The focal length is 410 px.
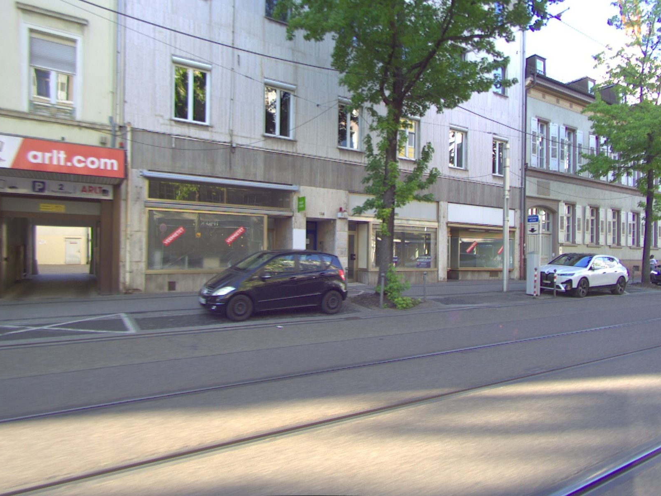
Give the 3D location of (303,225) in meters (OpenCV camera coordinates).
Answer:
(-1.18, -0.92, 17.75)

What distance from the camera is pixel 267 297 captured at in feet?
31.9

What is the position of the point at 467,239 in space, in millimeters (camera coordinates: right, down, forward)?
(7293, -441, 21972)

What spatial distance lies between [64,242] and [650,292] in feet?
121

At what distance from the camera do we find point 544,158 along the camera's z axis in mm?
24829

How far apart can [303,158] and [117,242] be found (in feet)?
23.9

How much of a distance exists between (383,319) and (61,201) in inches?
393

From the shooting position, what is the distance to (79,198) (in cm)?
1202

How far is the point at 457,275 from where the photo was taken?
66.8 ft

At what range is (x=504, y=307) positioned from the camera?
11.0 m

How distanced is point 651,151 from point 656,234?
14486 millimetres

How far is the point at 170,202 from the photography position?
13.2 meters

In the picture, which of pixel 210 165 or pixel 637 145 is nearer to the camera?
pixel 210 165

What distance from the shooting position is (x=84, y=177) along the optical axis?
11751mm

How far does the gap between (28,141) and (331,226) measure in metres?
10.4

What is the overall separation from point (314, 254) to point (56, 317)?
21.6ft

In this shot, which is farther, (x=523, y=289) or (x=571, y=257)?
(x=571, y=257)

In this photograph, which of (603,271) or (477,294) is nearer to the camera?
(477,294)

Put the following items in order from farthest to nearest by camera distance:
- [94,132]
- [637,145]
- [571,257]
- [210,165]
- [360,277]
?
[637,145] → [571,257] → [360,277] → [210,165] → [94,132]

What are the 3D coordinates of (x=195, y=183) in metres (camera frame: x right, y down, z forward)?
(-5.76, -2.64, 17.10)

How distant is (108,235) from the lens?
12.2m

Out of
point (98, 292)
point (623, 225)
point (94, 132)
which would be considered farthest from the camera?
point (623, 225)

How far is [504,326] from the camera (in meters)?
8.09
